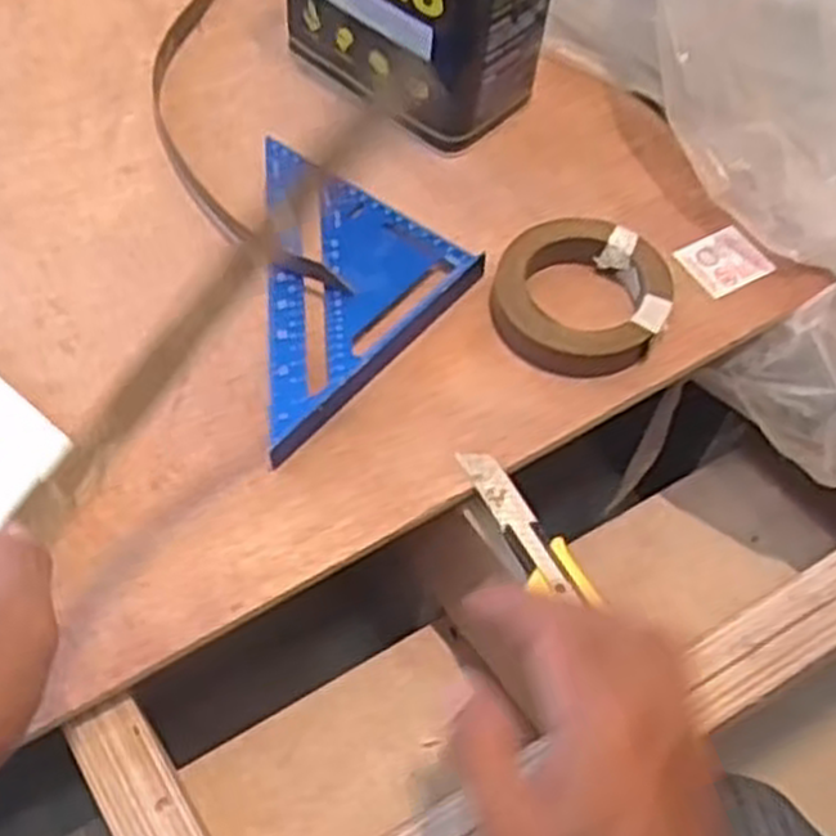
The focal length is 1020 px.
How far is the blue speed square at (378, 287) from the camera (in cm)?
61.0
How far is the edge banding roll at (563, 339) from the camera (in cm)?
58.9
